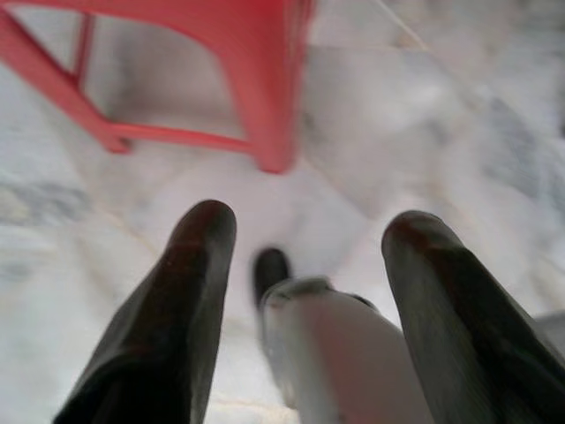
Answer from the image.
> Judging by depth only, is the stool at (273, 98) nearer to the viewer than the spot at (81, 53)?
yep
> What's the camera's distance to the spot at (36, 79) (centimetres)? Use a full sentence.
The camera sees the spot at (36, 79) at a depth of 36.5 centimetres.
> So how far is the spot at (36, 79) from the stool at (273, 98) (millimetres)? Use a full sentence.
The spot at (36, 79) and the stool at (273, 98) are 246 millimetres apart.
